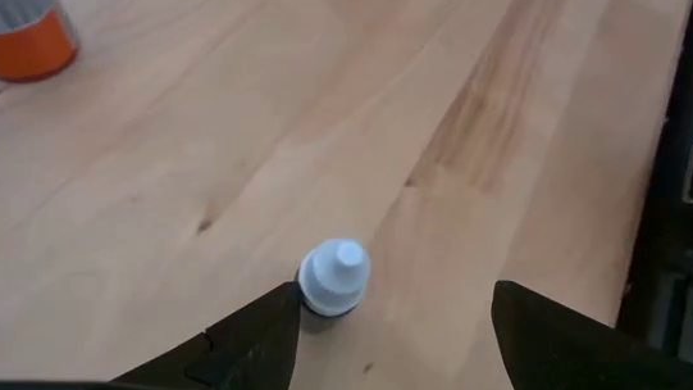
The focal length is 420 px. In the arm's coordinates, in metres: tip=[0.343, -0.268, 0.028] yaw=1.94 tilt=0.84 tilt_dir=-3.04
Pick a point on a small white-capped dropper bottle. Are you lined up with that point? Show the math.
Small white-capped dropper bottle: at (334, 275)
Where the gripper would land if lowered straight down: (354, 323)
Gap right in the picture ~ -0.014 m
Gap up in the picture ~ 0.004 m
Picture right, in the arm's axes = (cos(yaw), sin(yaw)) = (cos(1.94), sin(1.94)) = (-0.361, 0.933)
Picture up, in the arm's axes = (-sin(yaw), cos(yaw)) = (-0.933, -0.361)
Move = gap right * picture right + gap up * picture up = -0.014 * (-0.361, 0.933) + 0.004 * (-0.933, -0.361) = (0.001, -0.015) m
Target = tip + move = (0.343, -0.268) + (0.001, -0.015) = (0.344, -0.283) m
Distance to move = sqrt(0.001**2 + (-0.015)**2) = 0.015 m
Lined up (within 0.02 m)? 0.015 < 0.02, so yes
